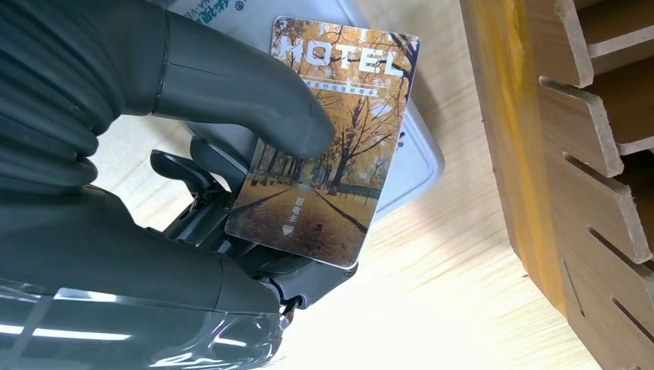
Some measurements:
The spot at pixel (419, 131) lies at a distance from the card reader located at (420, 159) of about 13 millimetres.
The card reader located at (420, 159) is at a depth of 141 millimetres.
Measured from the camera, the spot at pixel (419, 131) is 135 millimetres away.
